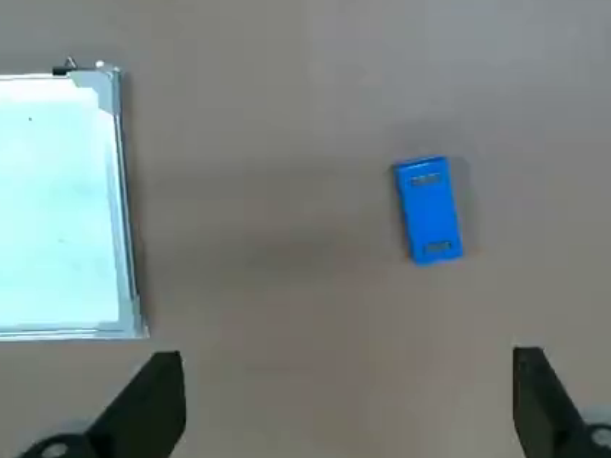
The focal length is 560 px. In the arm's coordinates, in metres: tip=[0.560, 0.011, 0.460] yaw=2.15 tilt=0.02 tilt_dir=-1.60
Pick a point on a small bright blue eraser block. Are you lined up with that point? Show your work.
Small bright blue eraser block: pixel (425, 186)
Where the gripper would land: (383, 162)
Error right in the picture ≈ 0.043 m
Error up in the picture ≈ -0.021 m
Picture right, in the arm's axes = (cos(yaw), sin(yaw)) = (cos(2.15), sin(2.15)) = (-0.547, 0.837)
Picture up, in the arm's axes = (-sin(yaw), cos(yaw)) = (-0.837, -0.547)
Move = error right * picture right + error up * picture up = 0.043 * (-0.547, 0.837) + (-0.021) * (-0.837, -0.547) = (-0.006, 0.047) m
New position = tip + move = (0.560, 0.011) + (-0.006, 0.047) = (0.554, 0.058) m
Length of the move = sqrt((-0.006)^2 + 0.047^2) = 0.047 m
Lined up (within 0.02 m)? 0.047 >= 0.02, so no
